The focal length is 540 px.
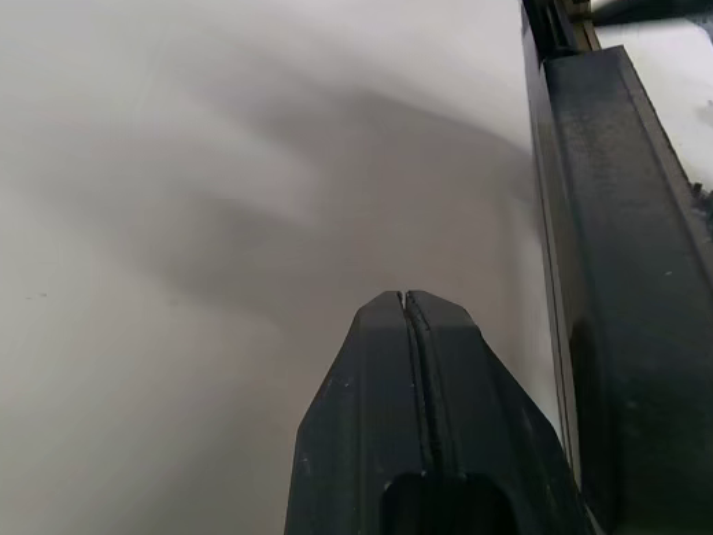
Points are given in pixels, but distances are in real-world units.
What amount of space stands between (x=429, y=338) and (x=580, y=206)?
29mm

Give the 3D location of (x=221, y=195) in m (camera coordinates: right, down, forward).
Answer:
(-0.038, -0.020, 0.152)

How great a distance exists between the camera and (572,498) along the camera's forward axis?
6.1cm

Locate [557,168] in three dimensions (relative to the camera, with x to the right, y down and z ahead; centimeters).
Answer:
(3.2, -1.6, 8.7)

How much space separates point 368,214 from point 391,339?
0.101 metres

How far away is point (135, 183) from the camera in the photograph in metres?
0.144

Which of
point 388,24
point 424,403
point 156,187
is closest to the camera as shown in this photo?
point 424,403

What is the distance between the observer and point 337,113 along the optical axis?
199 mm

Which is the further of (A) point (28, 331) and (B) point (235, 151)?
(B) point (235, 151)

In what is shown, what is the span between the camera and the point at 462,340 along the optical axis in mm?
72

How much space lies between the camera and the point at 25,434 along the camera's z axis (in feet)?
0.323

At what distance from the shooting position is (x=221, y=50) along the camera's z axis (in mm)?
197

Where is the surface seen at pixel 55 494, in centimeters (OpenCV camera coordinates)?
(-5.3, 4.0, 9.4)

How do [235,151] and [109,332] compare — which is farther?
[235,151]

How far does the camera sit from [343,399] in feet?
0.214

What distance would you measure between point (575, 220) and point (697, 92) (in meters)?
0.425

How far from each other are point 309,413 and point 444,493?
18 mm

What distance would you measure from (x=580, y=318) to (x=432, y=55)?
0.223 m

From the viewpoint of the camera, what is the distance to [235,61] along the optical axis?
0.196 metres

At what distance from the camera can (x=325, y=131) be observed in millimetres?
189

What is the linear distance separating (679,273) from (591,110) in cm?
3.9

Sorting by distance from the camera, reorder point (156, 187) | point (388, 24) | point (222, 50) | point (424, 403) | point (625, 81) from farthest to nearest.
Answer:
1. point (388, 24)
2. point (222, 50)
3. point (156, 187)
4. point (625, 81)
5. point (424, 403)

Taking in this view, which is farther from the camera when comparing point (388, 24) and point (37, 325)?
point (388, 24)
